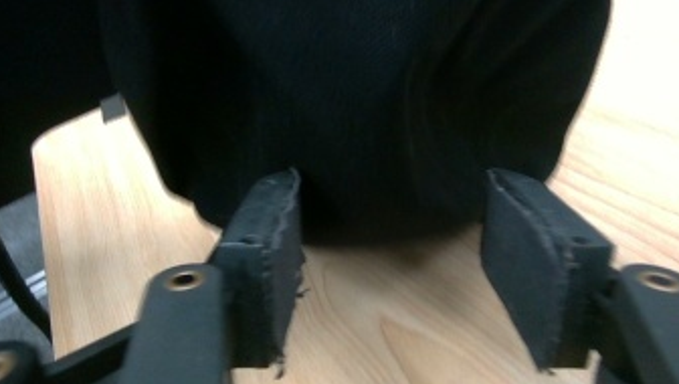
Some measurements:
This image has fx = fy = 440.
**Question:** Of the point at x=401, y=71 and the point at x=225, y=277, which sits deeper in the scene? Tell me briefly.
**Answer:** the point at x=401, y=71

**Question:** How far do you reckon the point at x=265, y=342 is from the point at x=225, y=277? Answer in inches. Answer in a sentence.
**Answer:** They're about 0.5 inches apart.

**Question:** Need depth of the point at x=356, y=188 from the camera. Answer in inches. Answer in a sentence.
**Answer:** The point at x=356, y=188 sits about 4.3 inches away.

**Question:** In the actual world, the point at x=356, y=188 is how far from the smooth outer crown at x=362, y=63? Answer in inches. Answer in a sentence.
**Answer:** I get 1.2 inches.

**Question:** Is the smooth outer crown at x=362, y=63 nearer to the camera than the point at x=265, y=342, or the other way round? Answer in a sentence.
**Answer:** The closer one is the point at x=265, y=342.

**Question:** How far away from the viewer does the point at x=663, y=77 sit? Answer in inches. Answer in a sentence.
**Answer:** I'd say 10.4 inches.

